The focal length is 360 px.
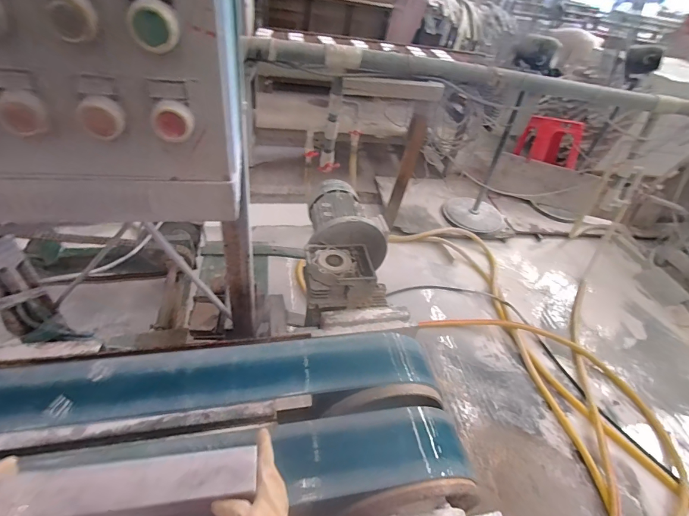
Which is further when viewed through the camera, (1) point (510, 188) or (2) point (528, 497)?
(1) point (510, 188)

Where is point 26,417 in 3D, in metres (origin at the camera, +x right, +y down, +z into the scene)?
(-0.481, 0.242, 0.543)

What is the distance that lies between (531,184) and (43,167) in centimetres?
280.5

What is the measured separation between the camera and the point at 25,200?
0.326 meters

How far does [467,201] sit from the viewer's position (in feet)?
8.921

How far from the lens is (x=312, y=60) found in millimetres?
1544

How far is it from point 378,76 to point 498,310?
4.359ft

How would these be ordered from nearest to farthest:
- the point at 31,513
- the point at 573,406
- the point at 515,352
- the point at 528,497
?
1. the point at 31,513
2. the point at 528,497
3. the point at 573,406
4. the point at 515,352

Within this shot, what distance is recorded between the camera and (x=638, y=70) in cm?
209.8

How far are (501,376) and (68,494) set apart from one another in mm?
1623

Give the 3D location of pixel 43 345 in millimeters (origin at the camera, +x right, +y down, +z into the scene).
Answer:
(-535, 155, 637)

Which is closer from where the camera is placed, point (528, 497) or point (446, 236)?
point (528, 497)

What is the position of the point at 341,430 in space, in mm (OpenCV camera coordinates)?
(-4, 282, 586)

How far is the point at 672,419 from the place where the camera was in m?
1.591

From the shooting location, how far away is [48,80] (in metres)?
0.261

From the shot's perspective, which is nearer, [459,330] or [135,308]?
[135,308]

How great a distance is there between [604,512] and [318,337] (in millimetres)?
1315

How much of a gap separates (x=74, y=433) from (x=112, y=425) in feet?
0.165

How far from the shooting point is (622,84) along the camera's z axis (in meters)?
2.186

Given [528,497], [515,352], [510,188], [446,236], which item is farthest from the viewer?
[510,188]

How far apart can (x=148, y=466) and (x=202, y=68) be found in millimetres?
442

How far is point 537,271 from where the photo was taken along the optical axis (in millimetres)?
2556

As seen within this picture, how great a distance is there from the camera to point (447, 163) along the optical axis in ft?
8.872
